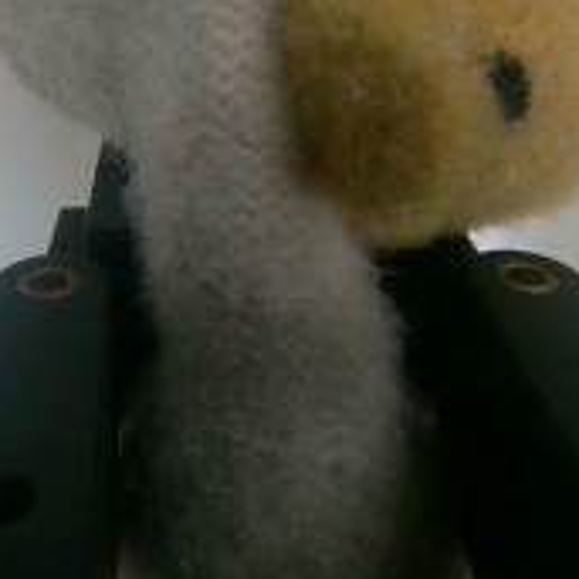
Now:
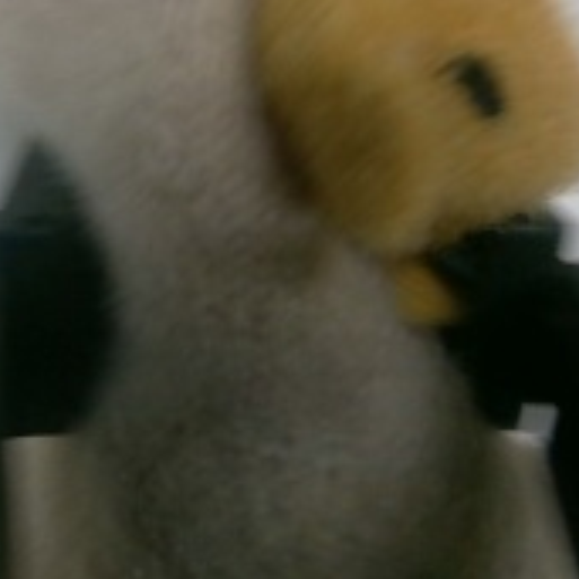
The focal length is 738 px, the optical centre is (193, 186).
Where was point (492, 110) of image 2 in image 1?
moved
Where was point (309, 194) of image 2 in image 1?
moved
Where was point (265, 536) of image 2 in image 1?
moved
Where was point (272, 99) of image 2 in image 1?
moved
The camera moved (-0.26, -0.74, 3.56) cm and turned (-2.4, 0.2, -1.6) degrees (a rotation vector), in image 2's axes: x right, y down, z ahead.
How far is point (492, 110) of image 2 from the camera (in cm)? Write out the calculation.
Same point in image 1: it moved, so can't triangulate
Depth by eye ≈ 6.7 cm
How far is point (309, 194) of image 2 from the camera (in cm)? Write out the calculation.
Same point in image 1: it moved, so can't triangulate
Depth by eye ≈ 7.5 cm
